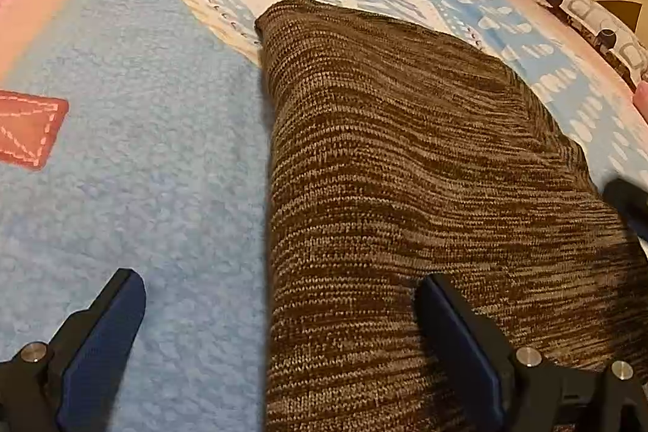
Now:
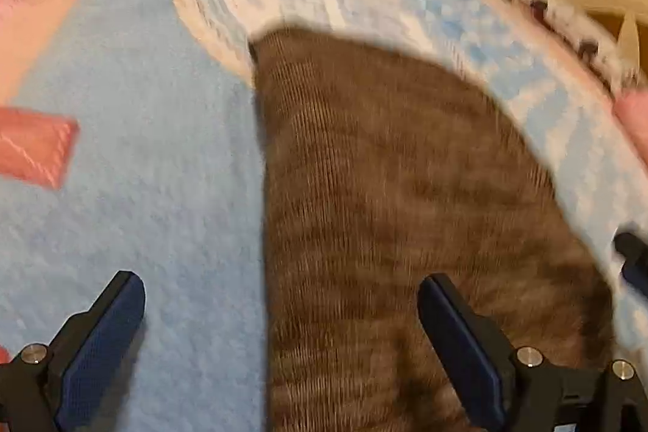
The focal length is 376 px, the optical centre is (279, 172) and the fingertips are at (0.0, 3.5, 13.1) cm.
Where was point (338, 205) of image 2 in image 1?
[350, 186]
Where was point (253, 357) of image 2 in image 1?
[249, 365]
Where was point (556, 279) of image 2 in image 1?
[596, 264]
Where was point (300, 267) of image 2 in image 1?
[305, 259]
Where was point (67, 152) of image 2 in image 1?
[55, 134]
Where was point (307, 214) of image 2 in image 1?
[314, 197]
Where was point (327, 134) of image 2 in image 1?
[337, 108]
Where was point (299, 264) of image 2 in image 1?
[303, 255]
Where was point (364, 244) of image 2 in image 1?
[380, 231]
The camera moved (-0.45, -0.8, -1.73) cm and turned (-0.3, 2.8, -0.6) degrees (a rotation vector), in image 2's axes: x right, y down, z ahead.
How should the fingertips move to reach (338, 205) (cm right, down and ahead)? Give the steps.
Match in image 1: (350, 186)
Lens distortion: small
With the camera's turn undone = (350, 186) rotated by (0.3, -2.8, 0.6) degrees = (331, 185)
Disparity in y = 185 - 205 = -20 px
Pixels from centre = 185 - 172 = 13 px
Depth = (focal length * move down - pixels from centre * move ahead) / disparity = (376 * (-0.8) - 13 * (-1.73)) / (-20) = (-300.8 - (-22.49)) / (-20) = -278.31 / (-20) = 13.9 cm
Right of the camera = (x - centre x) * depth / focal length = (338 - 279) * 13.9 / 376 = 2.2 cm
Down from the camera = (y - centre y) * depth / focal length = (205 - 172) * 13.9 / 376 = 1.2 cm
Offset = (right, down, depth) - fingertips = (2.2, 1.2, 13.9) - (0.0, 3.5, 13.1) = (2.2, -2.3, 0.8) cm
Between the fingers? no
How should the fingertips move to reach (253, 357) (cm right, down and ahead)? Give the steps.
Match in image 1: (249, 365)
Lens distortion: significant, but it mostly cancels in the depth
With the camera's turn undone = (249, 365) rotated by (0.3, -2.8, 0.6) degrees = (229, 363)
Disparity in x = 229 - 253 = -24 px
Pixels from centre = 229 - 279 = -50 px
Depth = (focal length * move right - pixels from centre * move ahead) / disparity = (376 * (-0.45) - (-50) * (-1.73)) / (-24) = (-169.2 - 86.5) / (-24) = -255.7 / (-24) = 10.7 cm
Right of the camera ~ -0.8 cm
Down from the camera ~ 5.8 cm
Offset = (right, down, depth) - fingertips = (-0.8, 5.8, 10.7) - (0.0, 3.5, 13.1) = (-0.8, 2.3, -2.4) cm
Between the fingers? maybe
